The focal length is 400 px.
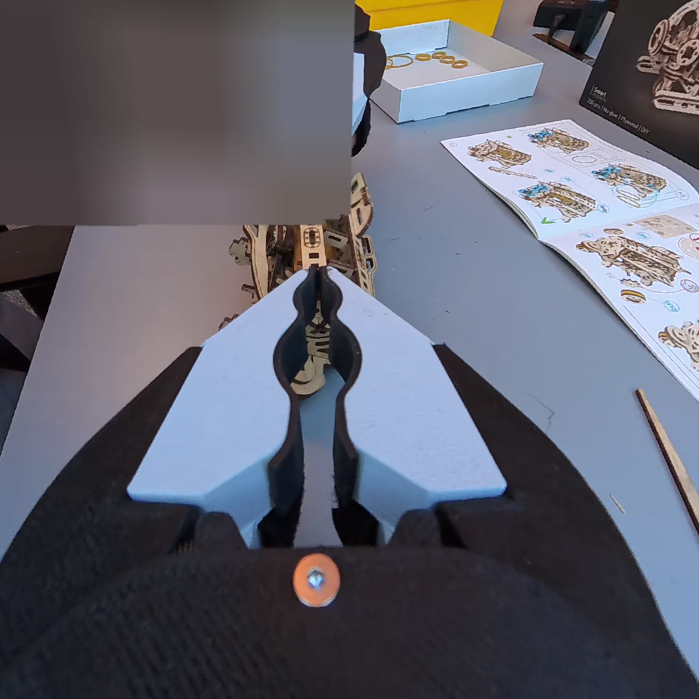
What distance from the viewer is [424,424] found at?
0.259ft

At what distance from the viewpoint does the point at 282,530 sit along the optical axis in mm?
175

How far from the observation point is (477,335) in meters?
0.235

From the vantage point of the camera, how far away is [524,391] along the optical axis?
0.706 feet

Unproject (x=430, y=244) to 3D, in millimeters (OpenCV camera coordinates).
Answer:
(58, -78, 280)

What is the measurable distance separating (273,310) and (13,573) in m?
0.071

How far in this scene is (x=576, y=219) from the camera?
290 millimetres

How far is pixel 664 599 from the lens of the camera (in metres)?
0.168

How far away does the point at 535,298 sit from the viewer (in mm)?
252

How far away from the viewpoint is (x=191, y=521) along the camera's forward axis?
6.3 centimetres

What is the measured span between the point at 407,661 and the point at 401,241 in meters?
0.261

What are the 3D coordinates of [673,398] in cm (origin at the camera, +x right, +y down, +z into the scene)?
(16.2, 2.2, 21.5)

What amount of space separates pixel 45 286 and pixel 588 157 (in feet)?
1.937

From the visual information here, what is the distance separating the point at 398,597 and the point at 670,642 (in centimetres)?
3.3

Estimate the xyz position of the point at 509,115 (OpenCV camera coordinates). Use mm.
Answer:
(166, -247, 397)

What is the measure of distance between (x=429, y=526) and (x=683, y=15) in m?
0.452

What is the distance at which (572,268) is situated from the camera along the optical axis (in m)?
0.268
